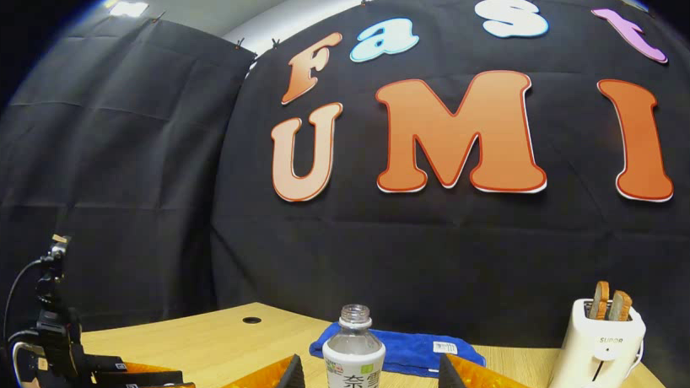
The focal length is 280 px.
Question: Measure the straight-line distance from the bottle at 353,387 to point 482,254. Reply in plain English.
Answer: The estimated distance from point 482,254 to the bottle at 353,387 is 38.3 centimetres.

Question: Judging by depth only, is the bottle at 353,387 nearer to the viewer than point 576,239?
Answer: Yes

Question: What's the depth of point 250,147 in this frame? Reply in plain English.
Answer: Point 250,147 appears at a camera distance of 91.2 centimetres.

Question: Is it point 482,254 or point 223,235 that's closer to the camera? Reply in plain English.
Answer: Of point 482,254 and point 223,235, the camera is closer to point 482,254.

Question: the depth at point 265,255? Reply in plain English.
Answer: Point 265,255 is at a depth of 76.5 centimetres.

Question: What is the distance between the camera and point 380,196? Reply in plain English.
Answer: The distance from the camera to point 380,196 is 58.5 centimetres.

